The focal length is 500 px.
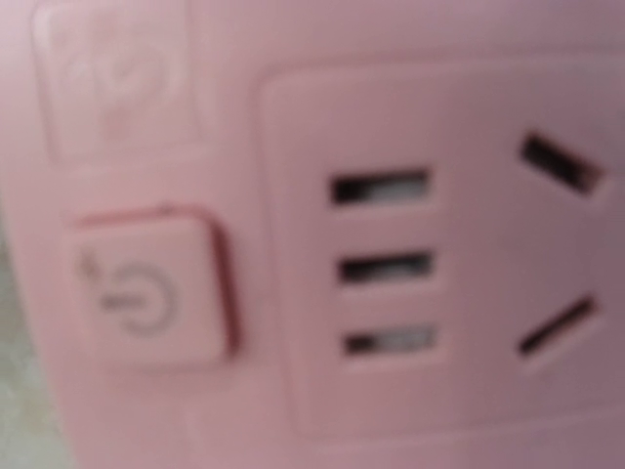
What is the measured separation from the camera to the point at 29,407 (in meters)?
0.26

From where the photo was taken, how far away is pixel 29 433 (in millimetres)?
252
